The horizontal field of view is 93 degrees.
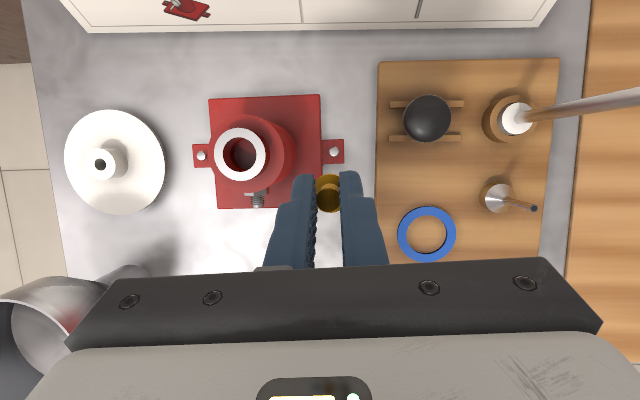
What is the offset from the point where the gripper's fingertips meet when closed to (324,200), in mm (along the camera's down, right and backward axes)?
(6, -2, 4)

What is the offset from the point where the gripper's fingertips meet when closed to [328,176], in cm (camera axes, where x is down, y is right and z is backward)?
(-0.8, 0.1, -1.7)

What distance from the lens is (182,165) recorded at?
0.316m

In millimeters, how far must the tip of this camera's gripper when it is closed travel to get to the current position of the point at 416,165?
156

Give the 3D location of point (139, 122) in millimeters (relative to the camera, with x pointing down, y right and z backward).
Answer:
(-76, -178, -300)

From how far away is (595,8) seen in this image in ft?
0.888

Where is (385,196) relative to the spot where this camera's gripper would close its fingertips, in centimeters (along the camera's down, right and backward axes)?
(0.3, 6.0, -13.3)

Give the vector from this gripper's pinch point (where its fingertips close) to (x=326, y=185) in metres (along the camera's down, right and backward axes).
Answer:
(-0.002, -0.001, -0.008)

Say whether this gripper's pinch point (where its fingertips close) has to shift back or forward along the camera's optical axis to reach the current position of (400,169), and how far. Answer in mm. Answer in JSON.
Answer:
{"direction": "forward", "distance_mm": 128}

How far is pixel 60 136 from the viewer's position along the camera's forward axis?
0.319 metres

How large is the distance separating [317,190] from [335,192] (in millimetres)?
25

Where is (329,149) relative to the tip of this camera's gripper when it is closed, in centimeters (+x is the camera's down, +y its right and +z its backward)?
(-4.4, 0.5, -13.7)

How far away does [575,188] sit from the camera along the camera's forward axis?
0.973 feet

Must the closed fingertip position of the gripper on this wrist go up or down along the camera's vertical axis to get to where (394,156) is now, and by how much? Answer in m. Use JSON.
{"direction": "up", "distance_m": 0.035}

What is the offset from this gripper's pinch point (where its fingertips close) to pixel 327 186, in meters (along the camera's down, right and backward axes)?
(-0.001, 0.000, -0.002)

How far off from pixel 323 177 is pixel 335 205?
0.028 m

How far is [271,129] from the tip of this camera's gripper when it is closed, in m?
0.092

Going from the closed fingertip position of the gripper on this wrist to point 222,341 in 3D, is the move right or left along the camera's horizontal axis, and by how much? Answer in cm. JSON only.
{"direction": "left", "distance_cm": 2.5}

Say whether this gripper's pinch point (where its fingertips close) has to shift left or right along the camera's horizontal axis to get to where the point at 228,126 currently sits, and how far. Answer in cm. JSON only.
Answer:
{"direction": "left", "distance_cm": 7.4}
